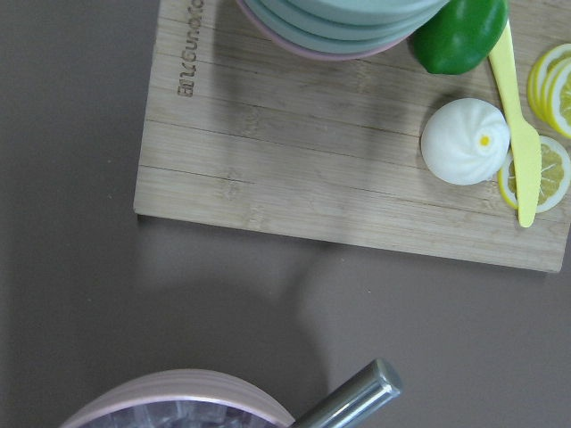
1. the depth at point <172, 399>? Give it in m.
Approximately 0.218 m.
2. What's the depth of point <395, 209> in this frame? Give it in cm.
Approximately 30.6 cm.
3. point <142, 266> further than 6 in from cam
Yes.
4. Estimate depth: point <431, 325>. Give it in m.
Approximately 0.336 m.
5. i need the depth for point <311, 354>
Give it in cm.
Approximately 32.7 cm.
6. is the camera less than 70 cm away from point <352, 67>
Yes.
